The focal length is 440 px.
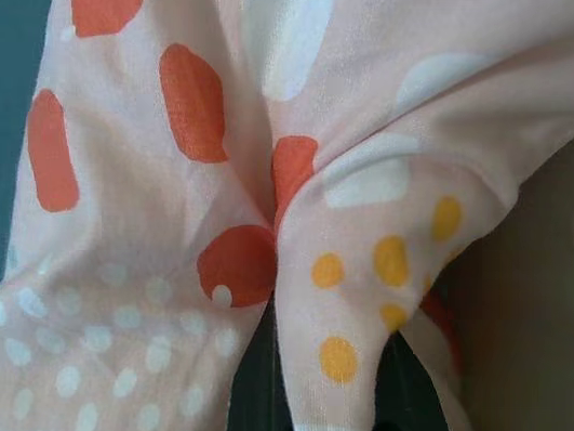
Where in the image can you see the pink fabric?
[285, 233]

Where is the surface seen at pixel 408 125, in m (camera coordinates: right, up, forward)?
(0.020, 0.015, 0.071)

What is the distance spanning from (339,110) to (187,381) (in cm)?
6.5

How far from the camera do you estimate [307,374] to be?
0.209ft

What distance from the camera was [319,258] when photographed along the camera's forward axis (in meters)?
0.069

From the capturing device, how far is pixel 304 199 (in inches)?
2.97

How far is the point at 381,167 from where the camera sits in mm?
71

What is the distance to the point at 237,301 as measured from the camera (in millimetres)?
95

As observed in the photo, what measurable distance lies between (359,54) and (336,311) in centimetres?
4.3

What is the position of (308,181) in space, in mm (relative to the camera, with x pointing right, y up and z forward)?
(4, 6, 76)

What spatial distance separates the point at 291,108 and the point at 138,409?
75 mm

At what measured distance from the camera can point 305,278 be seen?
0.069m

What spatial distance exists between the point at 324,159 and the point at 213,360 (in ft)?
0.164

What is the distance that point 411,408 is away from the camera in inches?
2.53

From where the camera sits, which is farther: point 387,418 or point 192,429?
point 192,429

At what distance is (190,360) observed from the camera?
0.095 m

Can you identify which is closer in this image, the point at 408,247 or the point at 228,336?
the point at 408,247

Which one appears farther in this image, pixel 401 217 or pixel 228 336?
pixel 228 336
